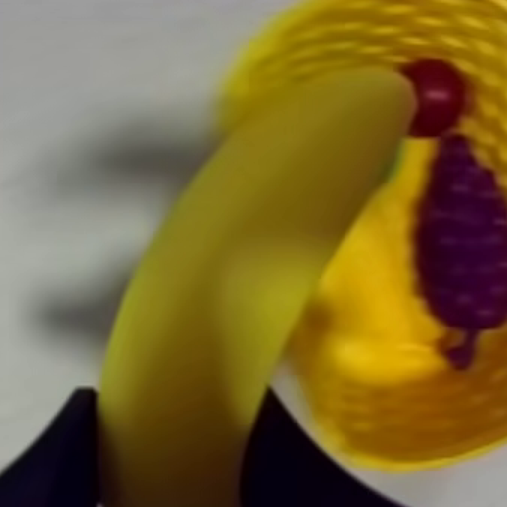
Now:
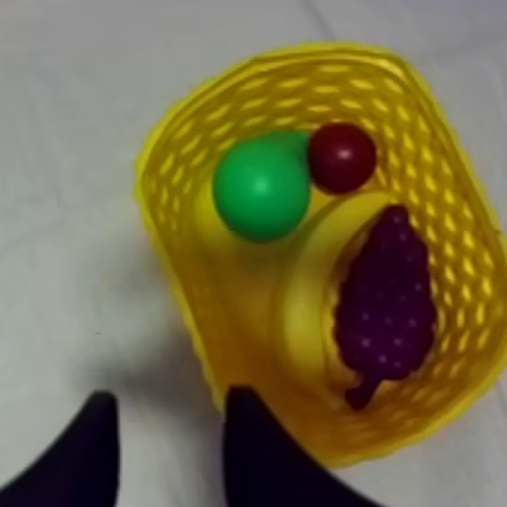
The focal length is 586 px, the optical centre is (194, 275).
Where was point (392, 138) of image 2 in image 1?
[492, 86]
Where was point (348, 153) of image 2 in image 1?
[443, 96]
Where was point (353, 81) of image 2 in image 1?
[463, 17]
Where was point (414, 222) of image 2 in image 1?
[505, 181]
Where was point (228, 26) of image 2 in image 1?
out of view
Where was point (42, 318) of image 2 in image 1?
[65, 264]
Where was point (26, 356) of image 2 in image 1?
[44, 308]
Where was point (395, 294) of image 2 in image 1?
[486, 263]
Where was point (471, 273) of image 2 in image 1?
out of view
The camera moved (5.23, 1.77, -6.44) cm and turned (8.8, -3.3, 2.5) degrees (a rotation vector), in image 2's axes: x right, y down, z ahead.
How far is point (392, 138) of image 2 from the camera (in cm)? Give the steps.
Match in image 1: (492, 86)
Lens distortion: too large to triangulate
Depth ≈ 35.5 cm
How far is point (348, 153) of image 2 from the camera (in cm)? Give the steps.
Match in image 1: (443, 96)
Lens distortion: too large to triangulate
Depth ≈ 36.0 cm
